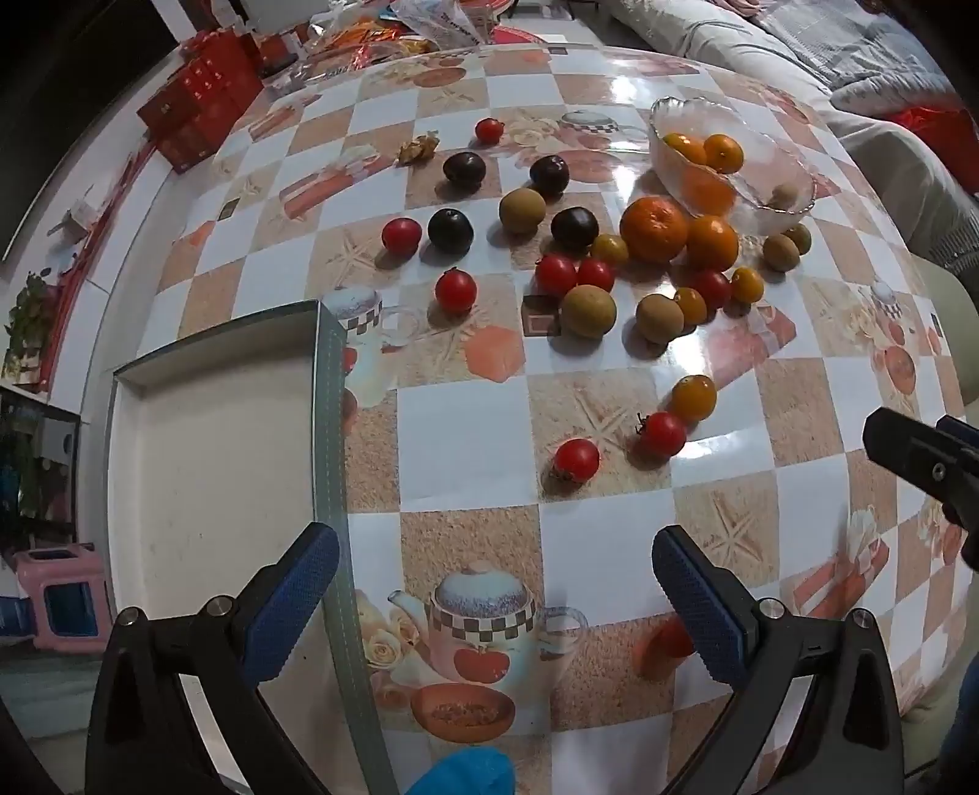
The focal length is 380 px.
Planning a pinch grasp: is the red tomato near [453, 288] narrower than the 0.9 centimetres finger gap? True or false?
false
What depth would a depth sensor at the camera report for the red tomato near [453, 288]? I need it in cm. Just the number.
18.2
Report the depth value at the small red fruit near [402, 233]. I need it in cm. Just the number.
19.4
